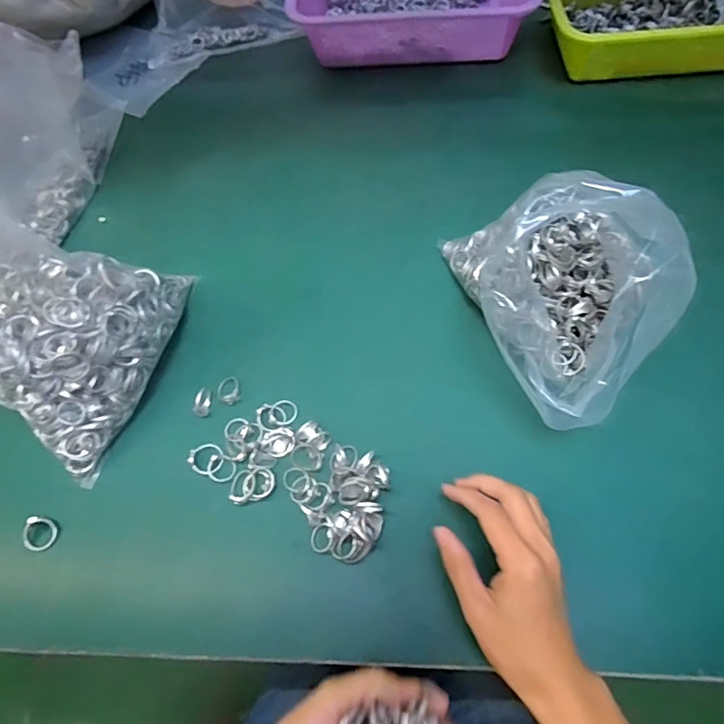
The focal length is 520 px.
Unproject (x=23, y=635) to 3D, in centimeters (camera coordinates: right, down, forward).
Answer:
(-24.9, 20.1, 39.6)

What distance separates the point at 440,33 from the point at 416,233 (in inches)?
11.14

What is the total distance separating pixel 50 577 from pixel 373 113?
58.5 centimetres

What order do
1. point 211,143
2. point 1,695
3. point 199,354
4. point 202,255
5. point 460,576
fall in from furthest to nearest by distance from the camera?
point 1,695, point 211,143, point 202,255, point 199,354, point 460,576

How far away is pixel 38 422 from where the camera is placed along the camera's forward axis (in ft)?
1.405

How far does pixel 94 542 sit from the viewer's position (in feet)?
1.402

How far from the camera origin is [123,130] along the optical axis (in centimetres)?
65.4

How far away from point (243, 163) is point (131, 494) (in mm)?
392

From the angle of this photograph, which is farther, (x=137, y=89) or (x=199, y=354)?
(x=137, y=89)

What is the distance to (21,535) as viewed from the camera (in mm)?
425

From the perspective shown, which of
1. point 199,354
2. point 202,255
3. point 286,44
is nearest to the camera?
point 199,354

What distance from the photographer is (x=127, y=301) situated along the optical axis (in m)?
0.431

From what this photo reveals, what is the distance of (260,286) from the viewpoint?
1.784 feet

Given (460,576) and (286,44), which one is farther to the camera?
(286,44)

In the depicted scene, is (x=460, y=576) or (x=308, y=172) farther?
(x=308, y=172)

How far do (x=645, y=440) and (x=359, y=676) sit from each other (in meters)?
0.359

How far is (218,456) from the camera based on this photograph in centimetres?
43.6

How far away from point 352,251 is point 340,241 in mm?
18

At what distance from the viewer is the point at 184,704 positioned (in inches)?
39.85

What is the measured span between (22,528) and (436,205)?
48.6 centimetres

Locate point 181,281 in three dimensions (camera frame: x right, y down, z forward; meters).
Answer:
(-0.178, -0.080, 0.519)

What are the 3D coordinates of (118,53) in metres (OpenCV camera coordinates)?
(-0.340, -0.432, 0.731)

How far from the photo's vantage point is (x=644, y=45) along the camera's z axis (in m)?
0.576
